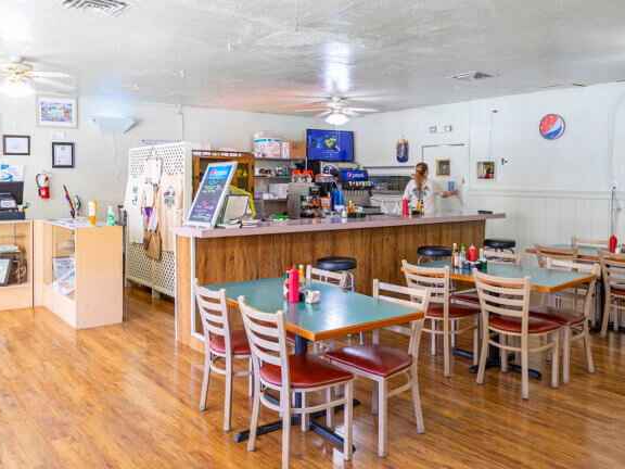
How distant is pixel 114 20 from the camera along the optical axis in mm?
4289

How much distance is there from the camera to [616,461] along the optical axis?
2939mm

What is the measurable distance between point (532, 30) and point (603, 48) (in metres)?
1.15

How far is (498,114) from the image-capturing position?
834 centimetres

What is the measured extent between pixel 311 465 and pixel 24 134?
6.80m

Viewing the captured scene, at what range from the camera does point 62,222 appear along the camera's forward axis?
6.17 metres

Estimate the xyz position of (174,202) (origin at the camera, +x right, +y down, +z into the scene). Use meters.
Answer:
(-1.67, -0.39, 6.41)

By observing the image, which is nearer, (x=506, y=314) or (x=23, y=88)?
(x=506, y=314)

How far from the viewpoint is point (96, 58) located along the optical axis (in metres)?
5.55

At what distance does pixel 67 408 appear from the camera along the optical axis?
3.56 meters

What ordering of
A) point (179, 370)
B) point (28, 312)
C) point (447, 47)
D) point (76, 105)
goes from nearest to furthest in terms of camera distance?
1. point (179, 370)
2. point (447, 47)
3. point (28, 312)
4. point (76, 105)

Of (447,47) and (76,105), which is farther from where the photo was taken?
(76,105)

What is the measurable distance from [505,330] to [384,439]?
57.1 inches

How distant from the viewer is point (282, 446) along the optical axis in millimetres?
2897

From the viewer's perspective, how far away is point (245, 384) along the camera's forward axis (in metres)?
4.05

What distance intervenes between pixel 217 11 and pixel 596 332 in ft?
15.7

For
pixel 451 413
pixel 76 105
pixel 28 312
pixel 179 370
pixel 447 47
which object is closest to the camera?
pixel 451 413

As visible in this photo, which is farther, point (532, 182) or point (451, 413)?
point (532, 182)

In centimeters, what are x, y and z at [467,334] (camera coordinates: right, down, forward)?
(156, 101, 545)

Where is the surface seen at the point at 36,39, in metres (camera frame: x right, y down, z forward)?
(-2.52, -1.77, 4.79)

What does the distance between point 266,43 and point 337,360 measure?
126 inches

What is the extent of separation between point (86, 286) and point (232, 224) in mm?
1972

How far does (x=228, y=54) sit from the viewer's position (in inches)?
214
